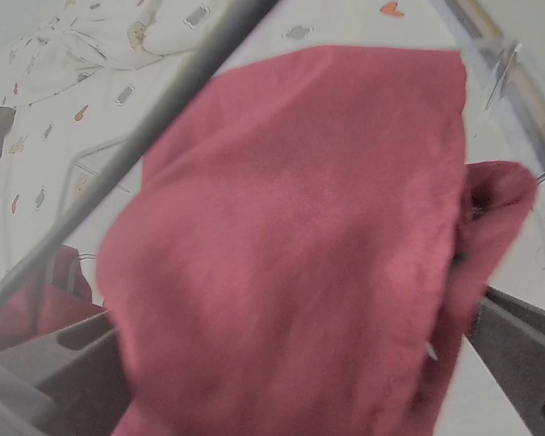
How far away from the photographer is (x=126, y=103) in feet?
1.447

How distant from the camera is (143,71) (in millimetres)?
454

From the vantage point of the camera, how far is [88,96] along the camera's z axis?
0.516 m

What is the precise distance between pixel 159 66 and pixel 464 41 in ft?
1.637

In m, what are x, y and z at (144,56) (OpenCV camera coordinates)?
(-0.246, -0.277, 0.424)

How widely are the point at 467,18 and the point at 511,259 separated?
305 mm

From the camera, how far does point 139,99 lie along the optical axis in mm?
428

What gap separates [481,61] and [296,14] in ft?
0.945

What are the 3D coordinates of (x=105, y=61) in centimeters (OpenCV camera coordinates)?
(-37.0, -30.5, 48.0)

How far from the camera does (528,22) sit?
0.465ft

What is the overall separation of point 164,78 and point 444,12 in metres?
0.463

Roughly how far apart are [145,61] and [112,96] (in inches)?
3.93

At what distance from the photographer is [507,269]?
0.185m

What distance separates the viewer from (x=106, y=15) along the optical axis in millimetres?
546

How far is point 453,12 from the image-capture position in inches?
9.93

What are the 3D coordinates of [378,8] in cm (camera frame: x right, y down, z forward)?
(14.9, -30.1, 30.0)

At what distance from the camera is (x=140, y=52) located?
0.417m
